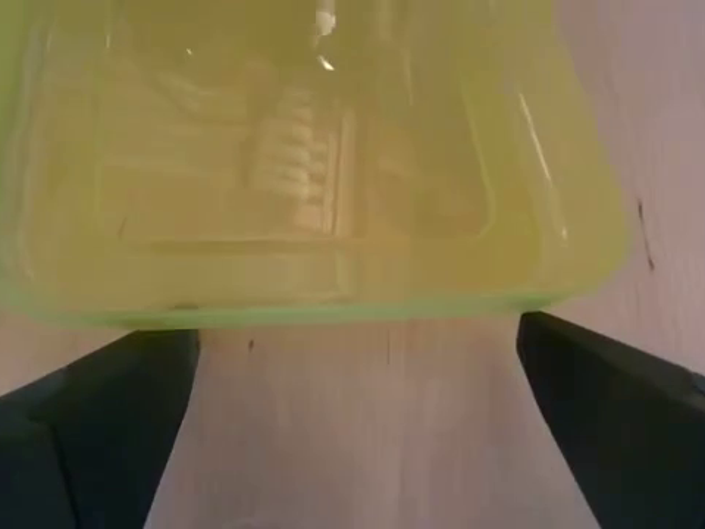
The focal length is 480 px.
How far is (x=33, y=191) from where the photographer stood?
0.116m

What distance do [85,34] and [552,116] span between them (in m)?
0.142

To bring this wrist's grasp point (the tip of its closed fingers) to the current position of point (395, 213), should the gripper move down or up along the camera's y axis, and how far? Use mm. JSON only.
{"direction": "up", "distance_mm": 32}

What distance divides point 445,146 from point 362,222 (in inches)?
1.38

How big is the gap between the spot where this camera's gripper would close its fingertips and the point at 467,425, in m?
0.031

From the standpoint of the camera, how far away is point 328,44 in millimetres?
145

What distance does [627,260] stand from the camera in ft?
0.450

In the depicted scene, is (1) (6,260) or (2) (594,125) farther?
(2) (594,125)

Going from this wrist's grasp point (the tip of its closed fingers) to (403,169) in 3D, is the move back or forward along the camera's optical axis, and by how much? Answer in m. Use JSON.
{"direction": "forward", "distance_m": 0.024}

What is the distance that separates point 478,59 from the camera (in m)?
0.151

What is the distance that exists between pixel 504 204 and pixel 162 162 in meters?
0.094

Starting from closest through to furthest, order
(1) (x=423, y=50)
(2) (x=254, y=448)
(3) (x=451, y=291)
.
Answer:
(2) (x=254, y=448), (3) (x=451, y=291), (1) (x=423, y=50)

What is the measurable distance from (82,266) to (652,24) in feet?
0.667

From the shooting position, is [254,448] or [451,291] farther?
[451,291]

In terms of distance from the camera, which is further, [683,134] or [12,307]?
[683,134]

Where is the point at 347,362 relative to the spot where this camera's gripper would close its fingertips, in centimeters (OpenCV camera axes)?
(-0.3, 0.5, 0.2)

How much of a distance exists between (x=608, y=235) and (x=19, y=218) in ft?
0.516

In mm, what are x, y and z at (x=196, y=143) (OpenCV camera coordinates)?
(-43, -33, 128)

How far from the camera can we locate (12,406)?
6.2 cm

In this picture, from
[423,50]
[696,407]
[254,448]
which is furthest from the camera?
[423,50]

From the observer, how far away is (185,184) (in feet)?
0.405

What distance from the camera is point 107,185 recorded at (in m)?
0.120

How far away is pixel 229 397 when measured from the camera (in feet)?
0.342

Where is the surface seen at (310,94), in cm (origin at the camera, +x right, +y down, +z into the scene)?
(-1.2, -4.9, 13.8)

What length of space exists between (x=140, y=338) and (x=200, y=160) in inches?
2.22

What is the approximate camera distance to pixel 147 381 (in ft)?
0.274

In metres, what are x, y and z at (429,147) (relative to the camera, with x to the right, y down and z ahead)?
(0.022, -0.033, 0.137)
